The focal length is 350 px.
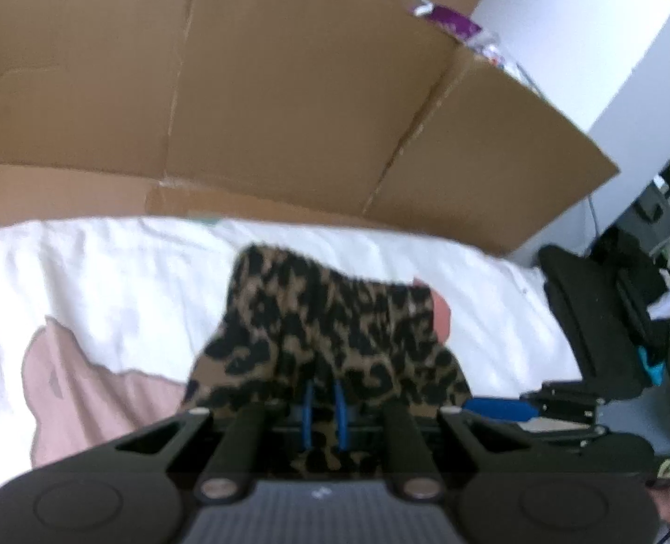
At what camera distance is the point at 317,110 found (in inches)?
10.62

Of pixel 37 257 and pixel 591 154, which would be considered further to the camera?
pixel 591 154

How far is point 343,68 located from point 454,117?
10.0cm

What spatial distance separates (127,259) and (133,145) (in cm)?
12.9

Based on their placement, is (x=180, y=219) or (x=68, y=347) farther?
(x=180, y=219)

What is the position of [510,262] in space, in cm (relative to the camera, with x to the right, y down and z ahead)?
(24.2, -1.7, 43.2)

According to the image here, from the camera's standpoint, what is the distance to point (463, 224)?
0.378 m

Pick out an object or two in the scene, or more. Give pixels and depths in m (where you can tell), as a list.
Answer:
- brown cardboard wall (277, 101): 0.260 m
- white sheet (105, 274): 0.197 m
- leopard-print garment (324, 335)

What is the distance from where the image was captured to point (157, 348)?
185 millimetres

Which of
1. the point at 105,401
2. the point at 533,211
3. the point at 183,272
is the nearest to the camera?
the point at 105,401

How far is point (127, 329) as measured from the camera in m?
0.182

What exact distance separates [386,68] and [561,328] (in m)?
0.343

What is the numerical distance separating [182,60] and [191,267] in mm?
169

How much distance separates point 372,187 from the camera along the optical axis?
0.335 meters

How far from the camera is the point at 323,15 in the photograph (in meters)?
0.206

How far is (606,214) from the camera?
0.402 meters

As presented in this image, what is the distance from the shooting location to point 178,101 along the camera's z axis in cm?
24.5

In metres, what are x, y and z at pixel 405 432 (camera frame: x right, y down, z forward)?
(0.018, 0.039, 0.077)
